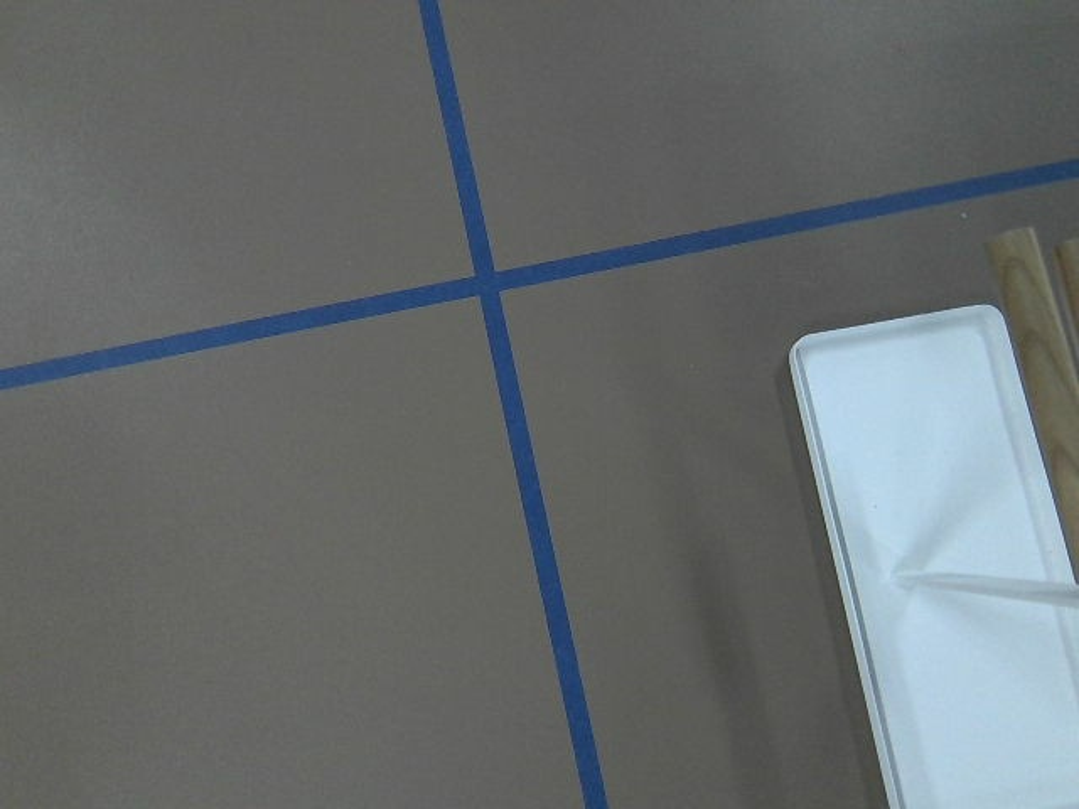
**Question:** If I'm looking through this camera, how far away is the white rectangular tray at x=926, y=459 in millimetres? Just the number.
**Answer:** 376

